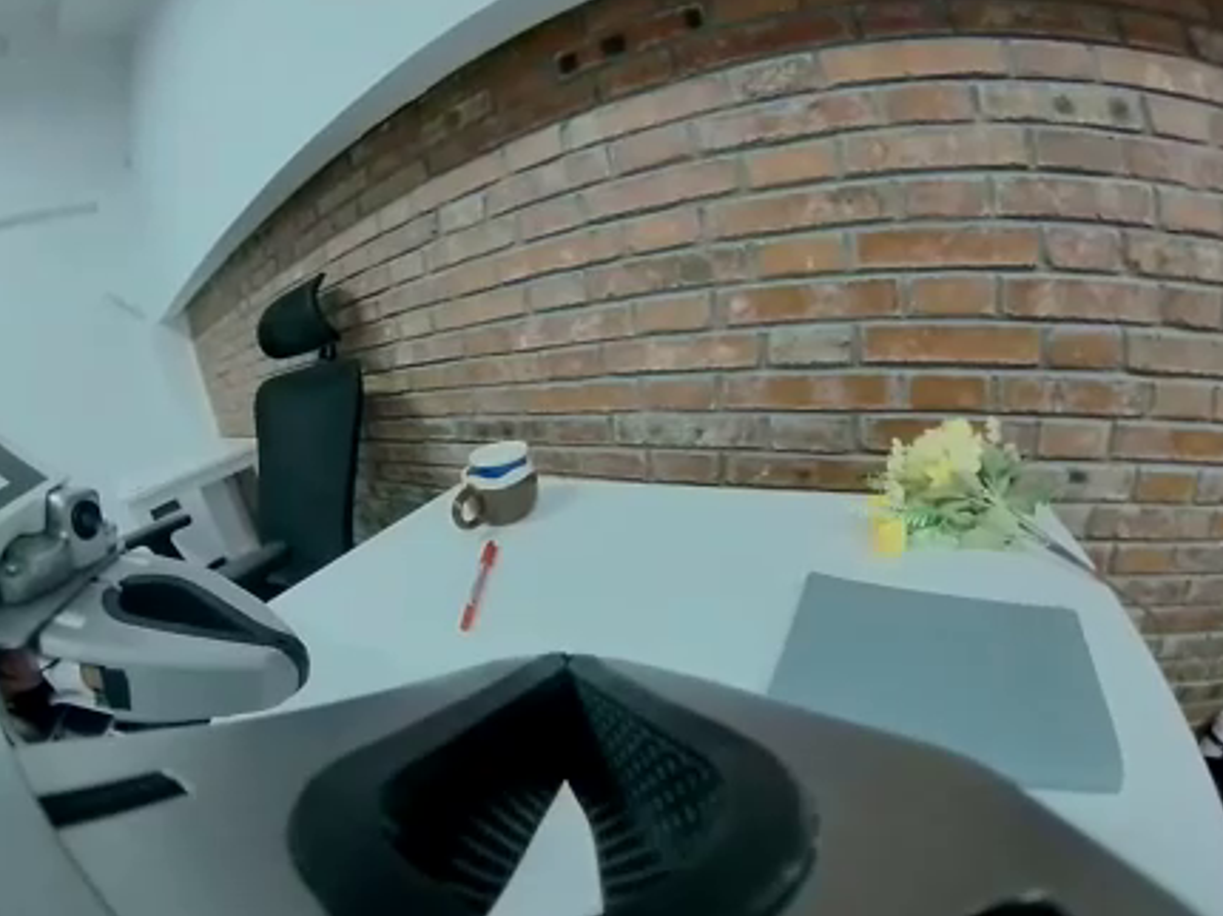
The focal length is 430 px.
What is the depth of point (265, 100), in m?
0.693
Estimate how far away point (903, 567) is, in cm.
31.6
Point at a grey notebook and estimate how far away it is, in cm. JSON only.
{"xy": [857, 630], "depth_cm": 26.9}
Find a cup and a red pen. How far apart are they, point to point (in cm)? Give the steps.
Cup: pixel (499, 493), depth ≈ 51.0 cm
Red pen: pixel (490, 550), depth ≈ 47.2 cm
Difference in the image plane ≈ 6.1 cm
Depth difference = 51.0 - 47.2 = 3.8 cm
Straight-line distance = sqrt(difference in the image plane^2 + depth difference^2) = sqrt(6.1^2 + 3.8^2) = 7.2 cm
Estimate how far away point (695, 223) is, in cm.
53.2
